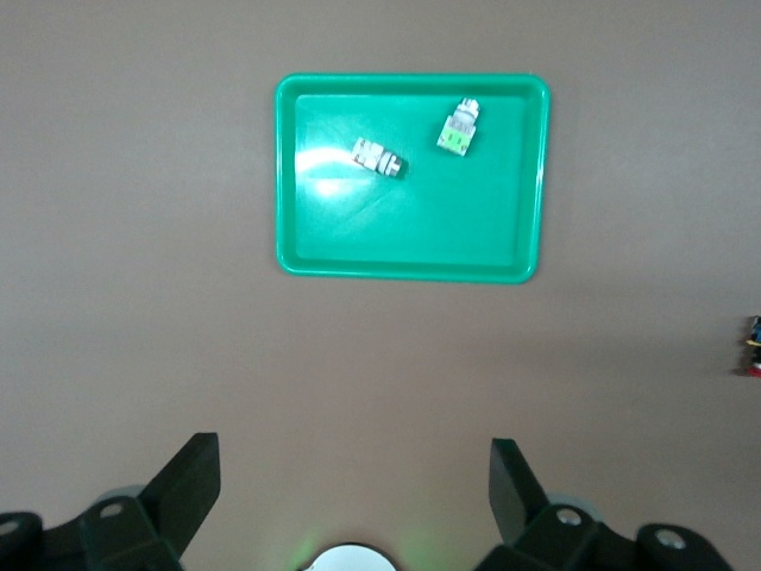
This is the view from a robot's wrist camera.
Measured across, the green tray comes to 13.2 inches.
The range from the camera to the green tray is 23.8 inches.
